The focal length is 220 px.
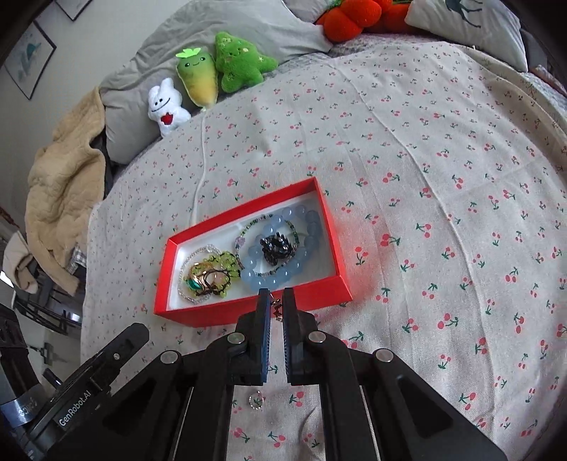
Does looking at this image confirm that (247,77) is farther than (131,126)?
No

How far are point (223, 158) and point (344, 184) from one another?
227mm

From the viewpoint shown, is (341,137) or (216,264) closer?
(216,264)

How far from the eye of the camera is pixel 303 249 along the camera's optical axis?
167 mm

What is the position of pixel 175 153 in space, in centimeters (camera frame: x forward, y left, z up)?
(41.4, 22.1, 18.9)

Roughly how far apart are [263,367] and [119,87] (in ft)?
3.480

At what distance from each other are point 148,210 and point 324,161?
36.2 cm

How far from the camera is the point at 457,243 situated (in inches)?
5.50

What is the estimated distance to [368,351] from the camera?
139mm

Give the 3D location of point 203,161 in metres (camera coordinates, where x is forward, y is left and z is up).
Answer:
(0.378, 0.139, 0.147)

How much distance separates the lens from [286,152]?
287 mm

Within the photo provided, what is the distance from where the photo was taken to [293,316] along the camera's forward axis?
8.9 centimetres

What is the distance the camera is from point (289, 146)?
297 millimetres

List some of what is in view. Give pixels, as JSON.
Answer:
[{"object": "small red-and-gold trinket", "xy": [276, 309]}]

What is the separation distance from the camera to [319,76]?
1.054 feet

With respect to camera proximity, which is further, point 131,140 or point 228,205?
point 131,140

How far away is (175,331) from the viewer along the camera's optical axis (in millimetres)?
225

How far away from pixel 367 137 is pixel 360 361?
0.881 ft
